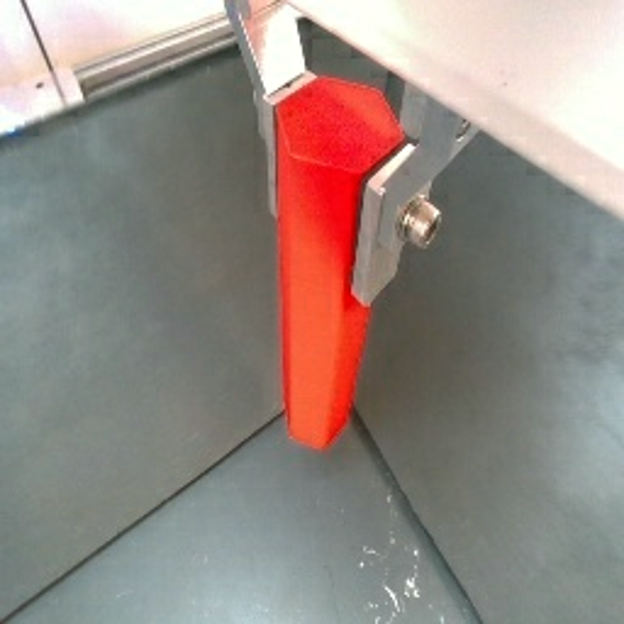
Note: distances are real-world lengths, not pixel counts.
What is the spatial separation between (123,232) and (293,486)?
0.621 feet

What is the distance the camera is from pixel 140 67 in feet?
2.13

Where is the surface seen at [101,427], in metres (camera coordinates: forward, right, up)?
(0.267, -0.144, -0.060)

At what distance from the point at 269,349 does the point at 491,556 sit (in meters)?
0.19

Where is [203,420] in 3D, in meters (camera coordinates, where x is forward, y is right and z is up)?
(0.296, -0.078, -0.062)

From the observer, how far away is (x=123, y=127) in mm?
256

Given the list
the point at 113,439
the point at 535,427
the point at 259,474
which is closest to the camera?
the point at 535,427

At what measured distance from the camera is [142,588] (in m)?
0.27

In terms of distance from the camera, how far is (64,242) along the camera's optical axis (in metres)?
0.25

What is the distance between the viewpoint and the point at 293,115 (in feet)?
0.42

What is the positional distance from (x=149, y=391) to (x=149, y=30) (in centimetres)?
63.4

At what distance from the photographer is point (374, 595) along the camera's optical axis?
0.871 ft

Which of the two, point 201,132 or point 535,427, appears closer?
point 535,427

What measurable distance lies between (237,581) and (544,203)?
28.6 cm

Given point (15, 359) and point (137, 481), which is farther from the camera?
point (137, 481)

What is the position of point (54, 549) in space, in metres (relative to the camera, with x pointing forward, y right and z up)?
(0.264, -0.175, -0.123)

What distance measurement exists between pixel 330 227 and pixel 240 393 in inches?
7.47

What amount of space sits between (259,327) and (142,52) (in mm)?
547

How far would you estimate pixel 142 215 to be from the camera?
0.27 metres

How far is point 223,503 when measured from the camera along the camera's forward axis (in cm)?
29.6

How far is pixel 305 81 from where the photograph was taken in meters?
0.14

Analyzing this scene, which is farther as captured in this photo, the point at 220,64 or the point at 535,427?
the point at 220,64

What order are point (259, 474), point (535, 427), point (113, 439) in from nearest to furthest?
point (535, 427) → point (113, 439) → point (259, 474)
